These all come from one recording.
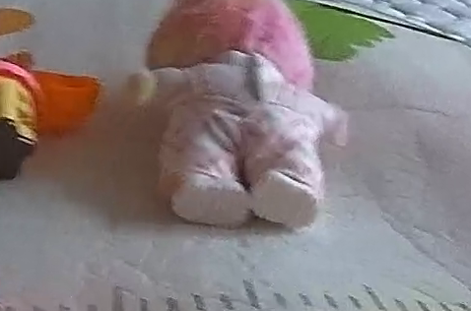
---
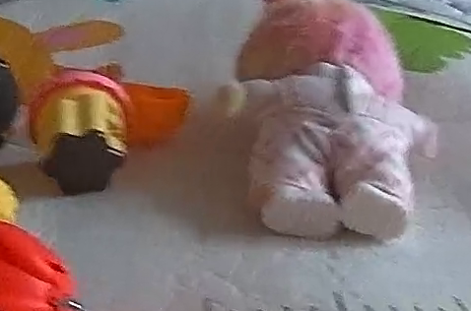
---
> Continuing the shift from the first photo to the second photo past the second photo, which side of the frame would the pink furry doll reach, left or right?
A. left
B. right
B
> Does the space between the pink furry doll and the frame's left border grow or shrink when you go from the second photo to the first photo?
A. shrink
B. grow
A
